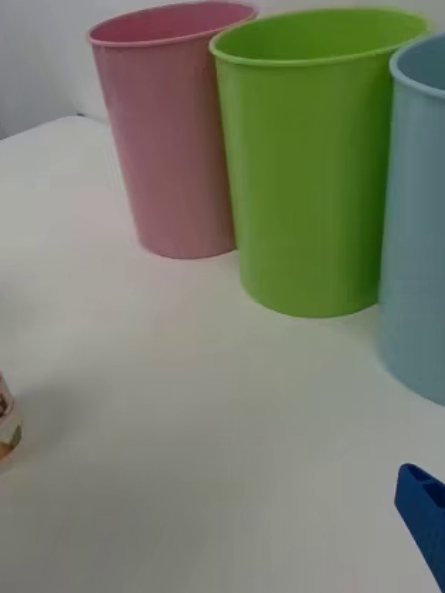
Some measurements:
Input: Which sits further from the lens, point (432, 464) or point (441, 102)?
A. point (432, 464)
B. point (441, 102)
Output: A. point (432, 464)
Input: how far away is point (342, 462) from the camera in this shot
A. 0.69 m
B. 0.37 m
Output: B. 0.37 m
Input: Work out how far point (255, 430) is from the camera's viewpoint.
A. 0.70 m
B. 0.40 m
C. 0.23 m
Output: B. 0.40 m
